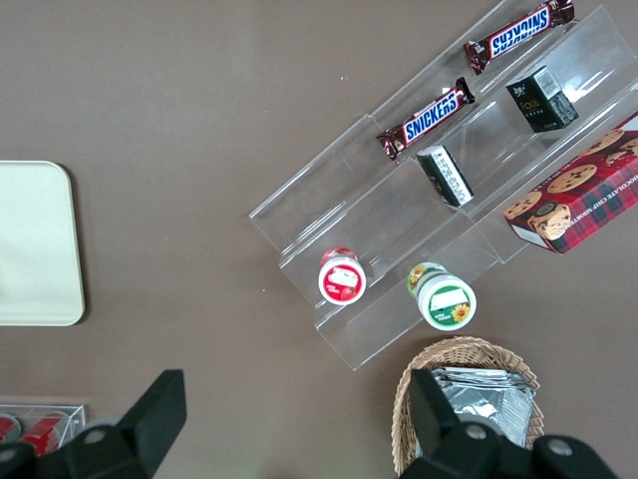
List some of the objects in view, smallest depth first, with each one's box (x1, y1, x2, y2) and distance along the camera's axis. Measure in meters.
- white green-label container: [407, 262, 477, 331]; 0.371 m
- white red-lid container: [318, 246, 367, 305]; 0.400 m
- chocolate bar: [417, 146, 474, 208]; 0.428 m
- chocolate bar: [377, 78, 475, 160]; 0.517 m
- silver foil package: [432, 367, 535, 447]; 0.577 m
- clear plastic bin: [250, 0, 574, 252]; 0.582 m
- clear plastic stepped rack: [250, 0, 638, 369]; 0.591 m
- clear plastic bin: [315, 214, 502, 369]; 0.594 m
- clear plastic bin: [280, 161, 456, 305]; 0.602 m
- wicker basket: [392, 336, 543, 475]; 0.622 m

